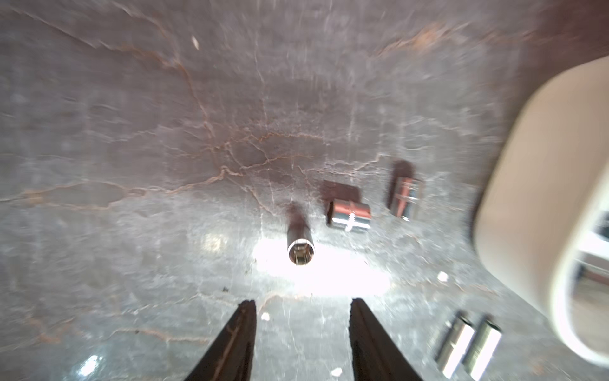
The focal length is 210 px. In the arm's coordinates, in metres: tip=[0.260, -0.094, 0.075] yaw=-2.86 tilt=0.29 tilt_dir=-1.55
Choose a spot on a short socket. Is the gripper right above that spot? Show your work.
Short socket: pixel (301, 249)
Going straight down, the gripper lands at: (297, 261)
Offset right in the picture ≈ 0.002 m
Offset up in the picture ≈ 0.007 m
Picture right, in the arm's axes = (cos(yaw), sin(yaw)) = (cos(-2.86), sin(-2.86)) = (-0.961, -0.278)
Picture up, in the arm's axes = (-sin(yaw), cos(yaw)) = (0.278, -0.961)
Move = offset right * picture right + offset up * picture up = 0.002 * (-0.961, -0.278) + 0.007 * (0.278, -0.961) = (0.000, -0.007) m
Target = tip + move = (0.260, -0.094) + (0.000, -0.007) = (0.260, -0.101) m
Length of the move = sqrt(0.000^2 + (-0.007)^2) = 0.007 m
Lined up (within 0.02 m)? 0.007 < 0.02, so yes
